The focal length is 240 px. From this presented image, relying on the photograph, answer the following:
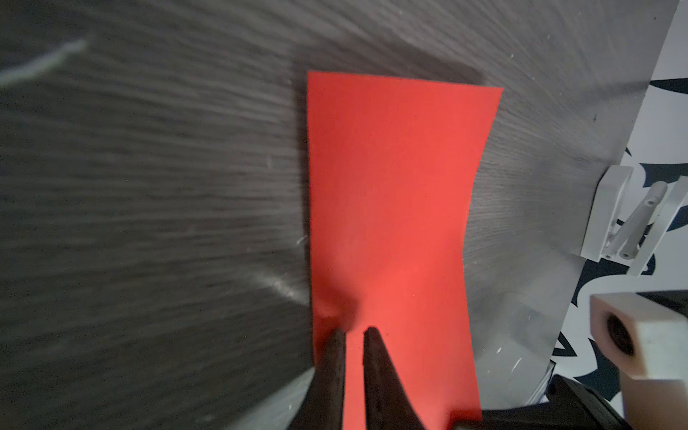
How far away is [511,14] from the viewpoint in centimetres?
11.2

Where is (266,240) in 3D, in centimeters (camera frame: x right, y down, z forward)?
(-2.5, 0.9, 7.0)

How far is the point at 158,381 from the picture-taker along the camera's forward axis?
6.1cm

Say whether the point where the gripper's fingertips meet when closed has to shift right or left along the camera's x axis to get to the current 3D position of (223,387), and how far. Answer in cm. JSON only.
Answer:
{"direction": "left", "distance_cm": 3.8}

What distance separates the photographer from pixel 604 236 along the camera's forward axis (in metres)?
0.38

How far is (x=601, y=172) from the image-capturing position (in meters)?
0.35

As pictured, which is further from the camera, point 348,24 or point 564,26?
point 564,26

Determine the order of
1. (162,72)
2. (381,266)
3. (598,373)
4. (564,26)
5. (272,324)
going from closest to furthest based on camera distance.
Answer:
(162,72) < (272,324) < (381,266) < (564,26) < (598,373)

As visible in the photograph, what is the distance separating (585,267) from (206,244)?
72.4 centimetres

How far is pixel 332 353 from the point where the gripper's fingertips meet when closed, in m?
0.02

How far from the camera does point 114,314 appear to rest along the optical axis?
5.3cm

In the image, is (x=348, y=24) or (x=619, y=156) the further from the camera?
(x=619, y=156)

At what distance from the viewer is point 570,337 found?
546 mm

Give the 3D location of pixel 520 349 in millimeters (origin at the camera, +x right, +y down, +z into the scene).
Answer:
(221, 176, 314)

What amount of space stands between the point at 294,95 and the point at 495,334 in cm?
26.4

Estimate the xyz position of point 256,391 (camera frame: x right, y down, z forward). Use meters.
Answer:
(-0.032, 0.058, 0.081)

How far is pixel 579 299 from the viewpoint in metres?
0.53

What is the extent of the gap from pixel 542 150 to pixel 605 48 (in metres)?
0.13

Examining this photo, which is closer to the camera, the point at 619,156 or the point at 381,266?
the point at 381,266

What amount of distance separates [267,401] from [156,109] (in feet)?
0.30

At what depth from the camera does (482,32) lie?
0.333 ft

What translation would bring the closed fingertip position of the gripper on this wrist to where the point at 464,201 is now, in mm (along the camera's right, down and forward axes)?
(58, -53, 27)

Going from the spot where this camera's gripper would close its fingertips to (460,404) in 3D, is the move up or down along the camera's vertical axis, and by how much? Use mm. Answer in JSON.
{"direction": "down", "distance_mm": 55}

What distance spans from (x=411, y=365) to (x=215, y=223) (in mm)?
117

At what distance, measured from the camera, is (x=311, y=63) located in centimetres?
6.3

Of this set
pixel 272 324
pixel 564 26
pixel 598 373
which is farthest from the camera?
pixel 598 373
